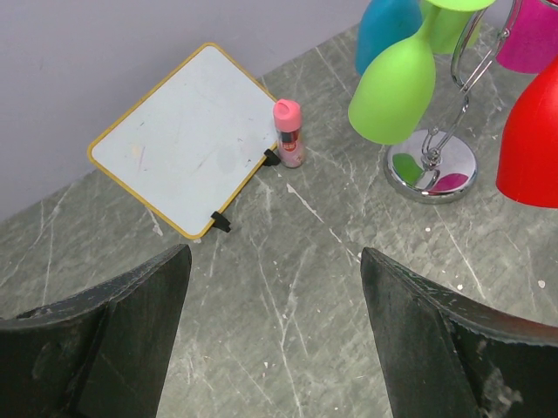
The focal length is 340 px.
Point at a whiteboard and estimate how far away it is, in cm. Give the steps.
Position in the image: (185, 150)
Edge pixels: (146, 96), (247, 180)
Span in pixels = √((247 − 146)² + (180 − 96)²) = 131 px
Physical span ≈ 20.9 cm
Distance = focal length × physical span / span in pixels = 340 × 20.9 / 131 = 54.2 cm
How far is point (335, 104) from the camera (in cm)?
67.8
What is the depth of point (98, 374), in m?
0.075
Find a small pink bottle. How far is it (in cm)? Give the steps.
Position in the image: (288, 115)
Edge pixels: (278, 134), (299, 132)
Span in pixels = √((299 − 278)² + (134 − 132)²) = 21 px
Physical span ≈ 3.4 cm
Distance = focal length × physical span / span in pixels = 340 × 3.4 / 21 = 55.0 cm
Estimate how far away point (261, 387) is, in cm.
43.7
